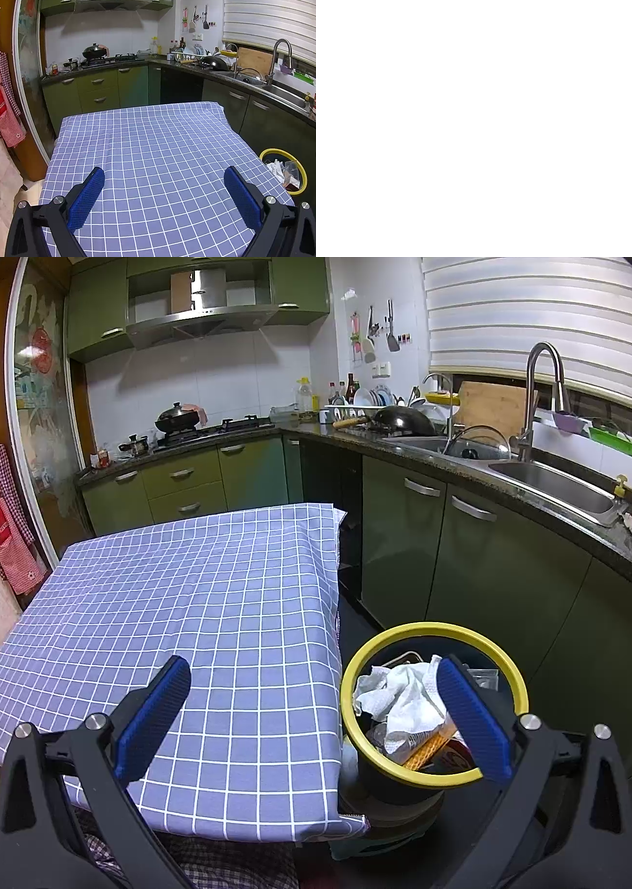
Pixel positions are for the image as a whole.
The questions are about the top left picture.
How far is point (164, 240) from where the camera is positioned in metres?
0.195

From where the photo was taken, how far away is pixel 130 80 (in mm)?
1640

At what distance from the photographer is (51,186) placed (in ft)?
0.879

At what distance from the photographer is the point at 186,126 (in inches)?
19.96

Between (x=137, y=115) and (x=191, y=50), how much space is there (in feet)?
4.601

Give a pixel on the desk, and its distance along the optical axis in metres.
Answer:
[154,152], 0.389 metres

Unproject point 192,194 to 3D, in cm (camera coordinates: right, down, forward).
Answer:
(7.1, 13.6, 27.7)

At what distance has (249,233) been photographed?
7.16 inches

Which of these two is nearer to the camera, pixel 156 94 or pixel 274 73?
pixel 274 73

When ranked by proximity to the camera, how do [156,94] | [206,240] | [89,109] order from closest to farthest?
[206,240], [89,109], [156,94]

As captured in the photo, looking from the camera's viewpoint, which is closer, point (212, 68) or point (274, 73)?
point (274, 73)

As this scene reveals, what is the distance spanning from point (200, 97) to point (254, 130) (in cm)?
50.8

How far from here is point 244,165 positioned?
0.337m

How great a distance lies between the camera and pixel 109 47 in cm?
174.6

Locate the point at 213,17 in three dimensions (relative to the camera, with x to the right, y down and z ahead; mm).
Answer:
(625, -1268, 1244)

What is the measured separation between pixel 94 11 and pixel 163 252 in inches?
90.25

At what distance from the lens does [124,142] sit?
0.424 m

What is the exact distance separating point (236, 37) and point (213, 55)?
1.150ft
